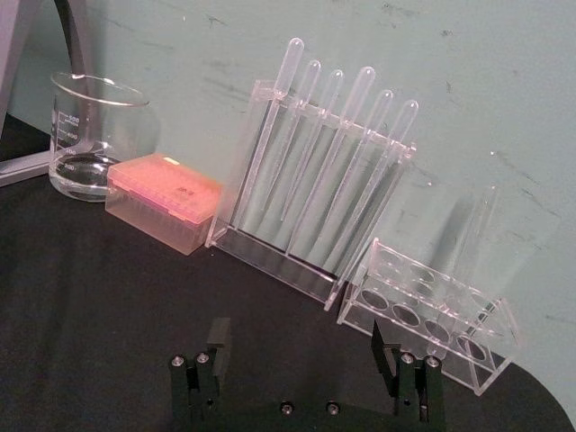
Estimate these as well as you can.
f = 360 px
Camera-to-point at 361,97 range? No need to be exact. Tell me briefly.
356 mm.
Calculate the distance from the point at 196,204 to the point at 574,248. No need to be exact. Tell me briefly.
roughly 386 mm
Compare the depth of the point at 14,335 and the point at 78,241. Which is farther? Tell me briefly.
Looks like the point at 78,241.
Camera distance of the point at 574,248? No need to be exact. Answer in a sentence.
That's 352 mm.
